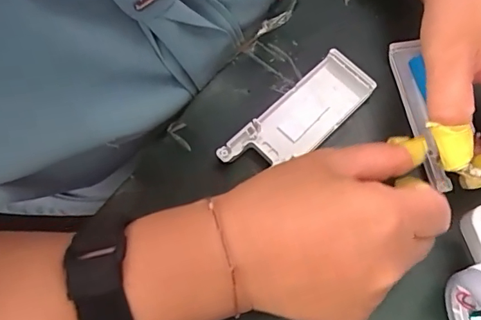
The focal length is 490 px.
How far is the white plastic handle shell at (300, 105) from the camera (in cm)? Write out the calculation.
Edge pixels: (224, 162), (345, 56)
Actual size: about 10.2 cm
Size in the image = sqrt((345 - 224)^2 + (162 - 56)^2) = 161 px
Depth = focal length * actual size / size in the image = 490 * 10.2 / 161 = 31.0 cm
